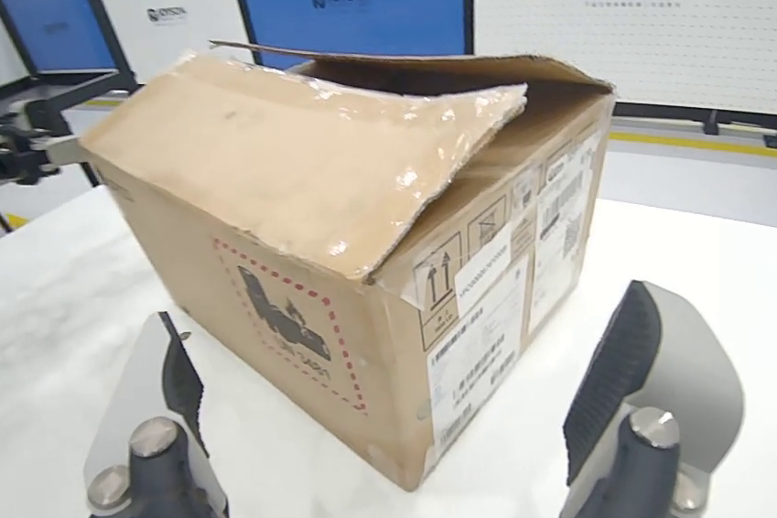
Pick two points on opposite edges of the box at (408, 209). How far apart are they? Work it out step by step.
Physical size ≈ 30.0 cm
Endpoints: (226, 61), (545, 320)
Size in the image = √((545 - 226)² + (320 - 61)²) = 411 px
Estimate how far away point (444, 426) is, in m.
0.269
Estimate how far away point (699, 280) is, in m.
0.384
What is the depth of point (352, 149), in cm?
21.4
